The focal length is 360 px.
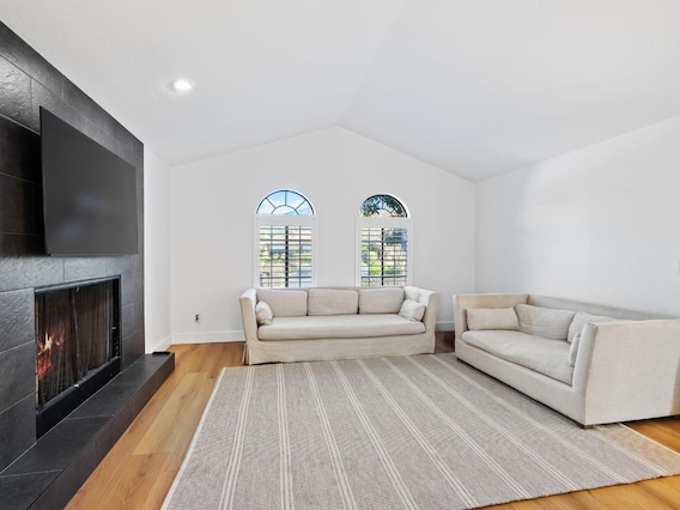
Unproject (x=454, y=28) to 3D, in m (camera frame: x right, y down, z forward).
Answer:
(0.84, -1.67, 2.62)

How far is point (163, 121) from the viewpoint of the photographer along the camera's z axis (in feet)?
10.9

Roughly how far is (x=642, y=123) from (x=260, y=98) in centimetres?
338

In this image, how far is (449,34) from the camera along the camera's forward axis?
269cm

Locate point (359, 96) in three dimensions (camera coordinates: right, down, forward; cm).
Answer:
(23, -181, 408)

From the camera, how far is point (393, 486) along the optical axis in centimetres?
184

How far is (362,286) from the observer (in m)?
5.05

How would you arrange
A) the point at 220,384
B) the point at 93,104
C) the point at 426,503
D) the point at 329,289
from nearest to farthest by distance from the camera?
the point at 426,503 < the point at 93,104 < the point at 220,384 < the point at 329,289

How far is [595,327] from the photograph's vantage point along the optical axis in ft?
7.89

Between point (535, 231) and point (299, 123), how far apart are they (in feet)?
10.6

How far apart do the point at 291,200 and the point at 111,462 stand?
3.63 metres

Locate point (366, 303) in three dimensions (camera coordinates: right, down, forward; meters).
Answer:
(0.36, 0.64, 4.73)

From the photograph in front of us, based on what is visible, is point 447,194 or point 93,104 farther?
point 447,194

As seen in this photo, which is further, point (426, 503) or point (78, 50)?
point (78, 50)

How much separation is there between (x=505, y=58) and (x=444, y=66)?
0.51m

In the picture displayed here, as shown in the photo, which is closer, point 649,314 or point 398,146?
point 649,314

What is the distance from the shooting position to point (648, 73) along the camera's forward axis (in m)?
2.45

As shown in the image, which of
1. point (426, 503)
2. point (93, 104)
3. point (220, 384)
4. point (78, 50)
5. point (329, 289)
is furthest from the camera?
point (329, 289)

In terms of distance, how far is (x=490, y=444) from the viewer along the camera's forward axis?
224 cm

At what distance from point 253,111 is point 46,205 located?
2.30m

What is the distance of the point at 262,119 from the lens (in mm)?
4020

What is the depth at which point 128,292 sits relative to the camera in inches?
131

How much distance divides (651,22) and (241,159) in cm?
426
